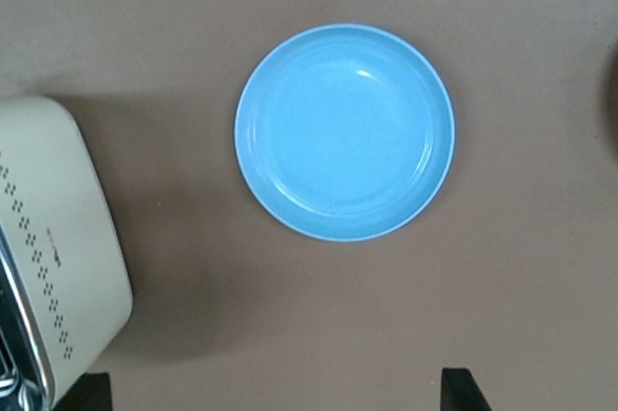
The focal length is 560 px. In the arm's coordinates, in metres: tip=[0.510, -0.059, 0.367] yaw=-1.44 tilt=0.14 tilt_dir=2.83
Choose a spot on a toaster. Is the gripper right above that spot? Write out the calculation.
Toaster: pixel (10, 238)
Where the gripper would land: (327, 155)
Gap right in the picture ≈ -0.216 m
Gap up in the picture ≈ -0.028 m
Picture right, in the arm's axes = (cos(yaw), sin(yaw)) = (cos(-1.44), sin(-1.44)) = (0.130, -0.991)
Picture up, in the arm's axes = (-sin(yaw), cos(yaw)) = (0.991, 0.130)
Move = gap right · picture right + gap up · picture up = -0.216 · (0.130, -0.991) + (-0.028) · (0.991, 0.130) = (-0.056, 0.210) m
Goal = tip + move = (0.510, -0.059) + (-0.056, 0.210) = (0.454, 0.151) m
Distance to move = √((-0.056)² + 0.210²) = 0.217 m
Lined up (within 0.02 m)? 0.217 ≥ 0.02, so no
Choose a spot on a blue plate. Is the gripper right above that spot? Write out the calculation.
Blue plate: pixel (344, 131)
Where the gripper would land: (327, 155)
Gap right in the picture ≈ 0.016 m
Gap up in the picture ≈ 0.023 m
Picture right, in the arm's axes = (cos(yaw), sin(yaw)) = (cos(-1.44), sin(-1.44)) = (0.130, -0.991)
Picture up, in the arm's axes = (-sin(yaw), cos(yaw)) = (0.991, 0.130)
Move = gap right · picture right + gap up · picture up = 0.016 · (0.130, -0.991) + 0.023 · (0.991, 0.130) = (0.025, -0.013) m
Goal = tip + move = (0.510, -0.059) + (0.025, -0.013) = (0.535, -0.072) m
Distance to move = √(0.025² + (-0.013)²) = 0.028 m
Lined up (within 0.02 m)? 0.028 ≥ 0.02, so no
